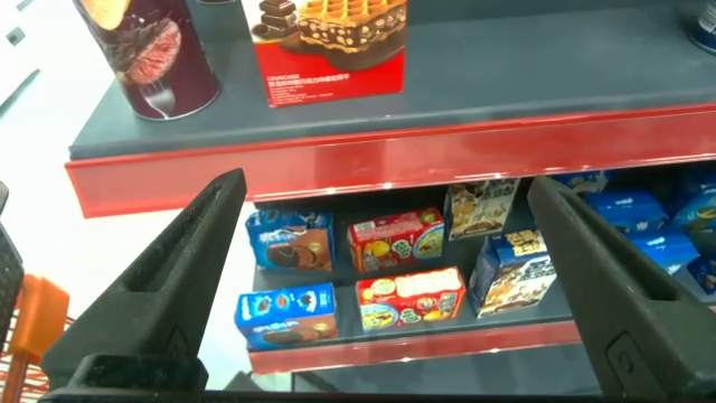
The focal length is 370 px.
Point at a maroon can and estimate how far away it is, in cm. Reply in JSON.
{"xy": [142, 28], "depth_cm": 20.1}
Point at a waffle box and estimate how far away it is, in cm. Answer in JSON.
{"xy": [329, 43], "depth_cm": 21.6}
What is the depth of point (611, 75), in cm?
24.9
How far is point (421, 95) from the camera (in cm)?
24.1
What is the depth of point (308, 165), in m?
0.233
